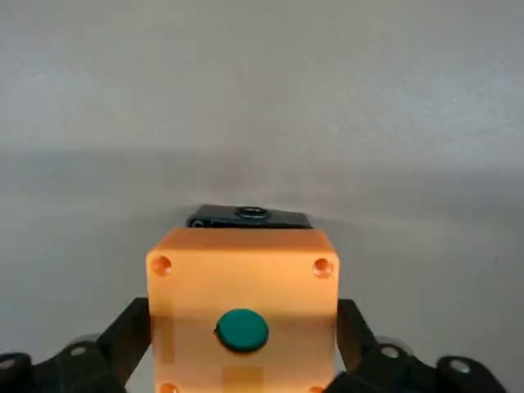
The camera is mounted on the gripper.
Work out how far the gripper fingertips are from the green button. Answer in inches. 1.1 in
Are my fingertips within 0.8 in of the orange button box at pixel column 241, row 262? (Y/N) N
